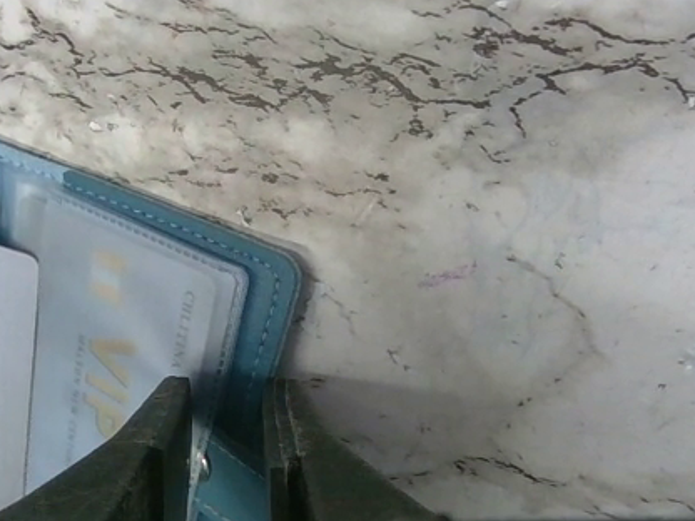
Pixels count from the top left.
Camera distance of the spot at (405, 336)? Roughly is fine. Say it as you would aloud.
five inches

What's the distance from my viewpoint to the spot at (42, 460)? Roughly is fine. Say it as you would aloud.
seven inches

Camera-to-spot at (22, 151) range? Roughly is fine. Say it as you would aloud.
six inches

